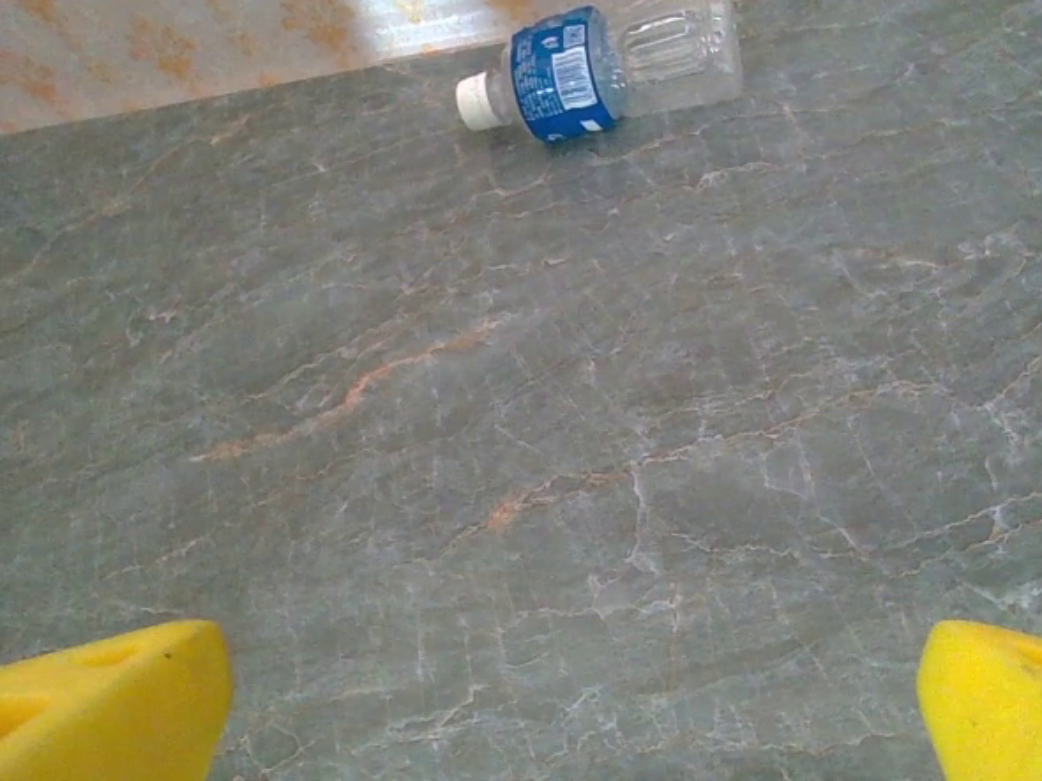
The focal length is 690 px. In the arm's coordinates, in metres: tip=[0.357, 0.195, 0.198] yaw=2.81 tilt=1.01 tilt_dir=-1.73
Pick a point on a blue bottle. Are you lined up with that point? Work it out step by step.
Blue bottle: at (592, 75)
Going straight down, the gripper lands at: (715, 744)
Error right in the picture ≈ -0.023 m
Error up in the picture ≈ 0.309 m
Picture right, in the arm's axes = (cos(yaw), sin(yaw)) = (cos(2.81), sin(2.81)) = (-0.946, 0.326)
Picture up, in the arm's axes = (-sin(yaw), cos(yaw)) = (-0.326, -0.946)
Move = error right · picture right + error up · picture up = -0.023 · (-0.946, 0.326) + 0.309 · (-0.326, -0.946) = (-0.079, -0.300) m
Target = tip + move = (0.357, 0.195) + (-0.079, -0.300) = (0.278, -0.105) m
Distance to move = √((-0.079)² + (-0.300)²) = 0.310 m
Lined up (within 0.02 m)? 0.310 ≥ 0.02, so no
